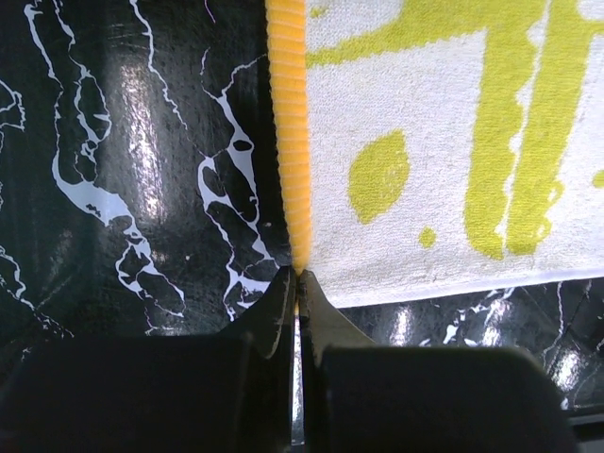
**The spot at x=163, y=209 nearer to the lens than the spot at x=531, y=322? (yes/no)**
Yes.

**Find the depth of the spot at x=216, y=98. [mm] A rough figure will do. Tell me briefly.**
It's roughly 141mm from the lens.

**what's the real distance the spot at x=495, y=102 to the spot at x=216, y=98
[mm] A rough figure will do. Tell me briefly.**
Roughly 114mm.

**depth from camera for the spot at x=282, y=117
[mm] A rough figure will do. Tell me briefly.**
Close to 138mm.

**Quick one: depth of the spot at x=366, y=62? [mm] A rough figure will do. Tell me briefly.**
Roughly 138mm from the viewpoint.

